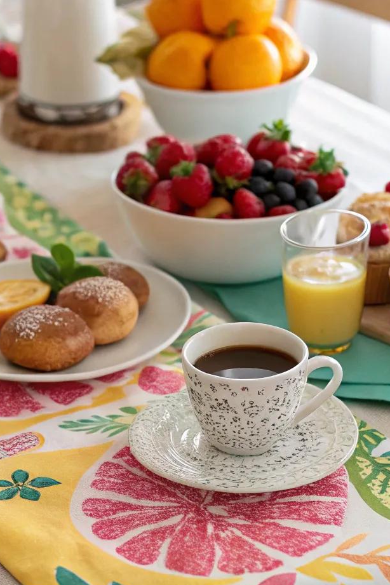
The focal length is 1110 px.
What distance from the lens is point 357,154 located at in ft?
4.67

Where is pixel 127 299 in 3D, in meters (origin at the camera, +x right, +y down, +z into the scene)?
(-0.06, 0.01, 0.99)

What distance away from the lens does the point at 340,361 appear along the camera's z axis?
992mm

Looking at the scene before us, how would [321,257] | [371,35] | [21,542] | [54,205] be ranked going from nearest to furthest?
[21,542] → [321,257] → [54,205] → [371,35]

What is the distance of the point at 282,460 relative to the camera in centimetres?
82

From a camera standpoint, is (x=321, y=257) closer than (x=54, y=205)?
Yes

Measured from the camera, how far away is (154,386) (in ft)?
3.10

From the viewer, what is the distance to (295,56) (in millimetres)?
1393

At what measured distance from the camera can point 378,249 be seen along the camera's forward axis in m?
1.06

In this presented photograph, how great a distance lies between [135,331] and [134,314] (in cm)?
3

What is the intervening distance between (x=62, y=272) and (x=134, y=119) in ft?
1.64

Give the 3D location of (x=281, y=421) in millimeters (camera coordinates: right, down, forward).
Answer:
(62, 93, 806)

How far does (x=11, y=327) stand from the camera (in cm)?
95

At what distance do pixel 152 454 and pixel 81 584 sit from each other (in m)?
0.13

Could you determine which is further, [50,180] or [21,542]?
[50,180]

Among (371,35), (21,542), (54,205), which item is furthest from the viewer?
(371,35)

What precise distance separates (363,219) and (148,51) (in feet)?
1.61

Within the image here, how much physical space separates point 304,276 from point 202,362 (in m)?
0.20

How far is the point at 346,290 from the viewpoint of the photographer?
0.98m

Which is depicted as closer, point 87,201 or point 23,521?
point 23,521

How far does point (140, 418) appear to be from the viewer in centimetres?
87

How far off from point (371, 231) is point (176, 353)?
227mm

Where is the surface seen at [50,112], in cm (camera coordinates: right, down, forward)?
(-19, -24, 148)
